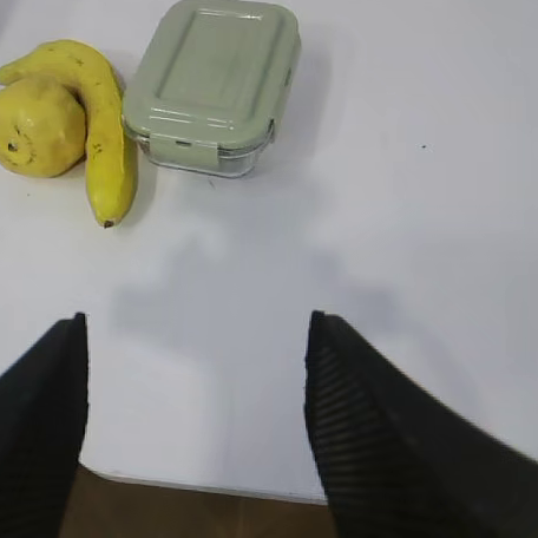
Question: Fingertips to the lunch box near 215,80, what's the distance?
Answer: 11.5 inches

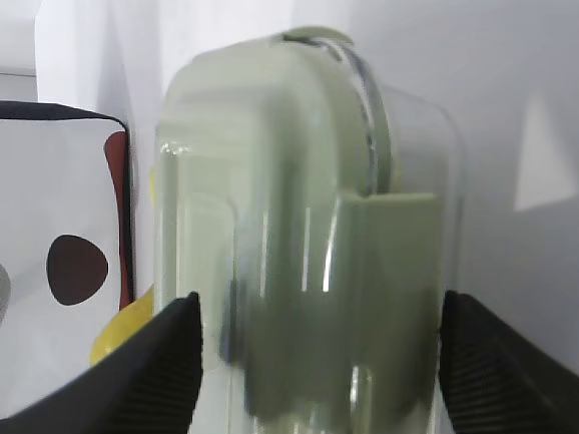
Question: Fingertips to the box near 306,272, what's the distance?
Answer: 1.2 inches

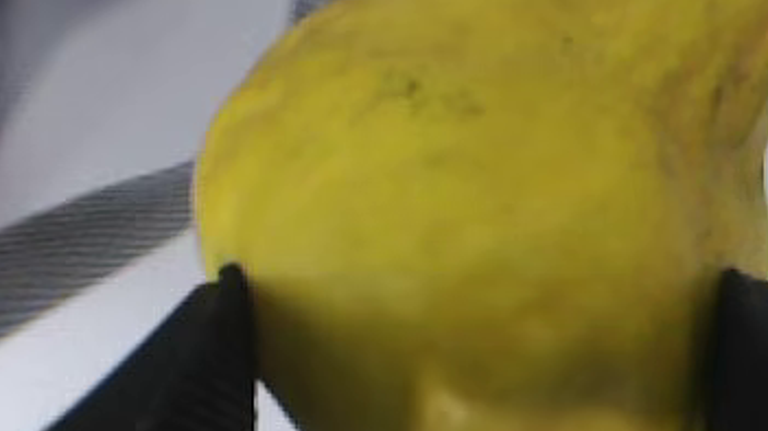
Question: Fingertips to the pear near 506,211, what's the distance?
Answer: 0.9 inches

